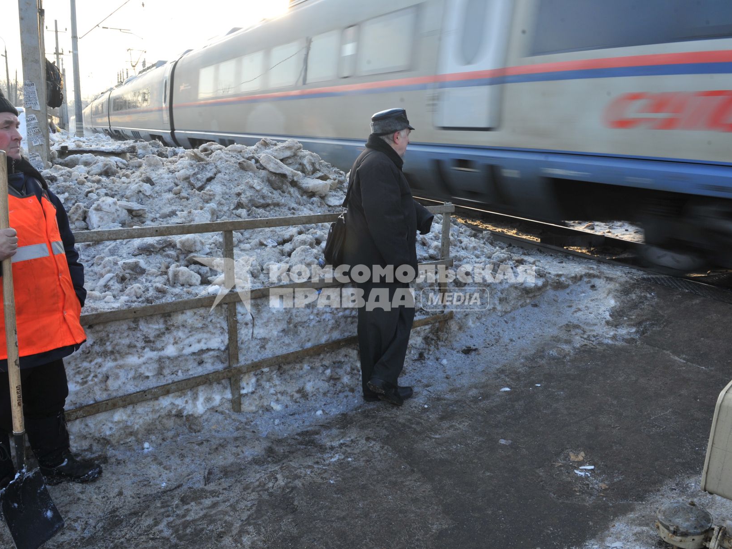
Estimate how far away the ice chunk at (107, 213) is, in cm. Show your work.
Endpoints: (86, 216), (129, 216)
True size ≈ 34.6 cm
Apparent size = 129 - 86 = 43 px
Focal length ≈ 580 px
Distance = focal length × true size / apparent size = 580 × 34.6 / 43 = 466.7 cm
